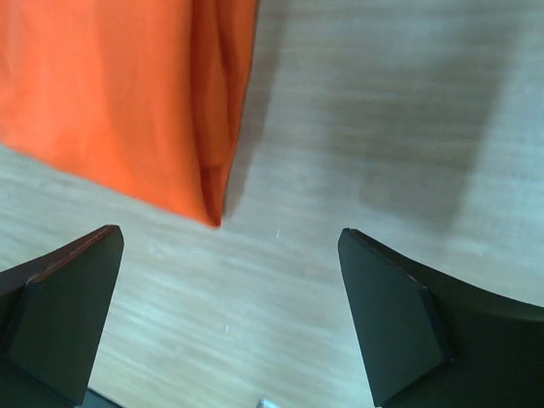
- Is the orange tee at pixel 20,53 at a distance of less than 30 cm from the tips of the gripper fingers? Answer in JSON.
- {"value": true}
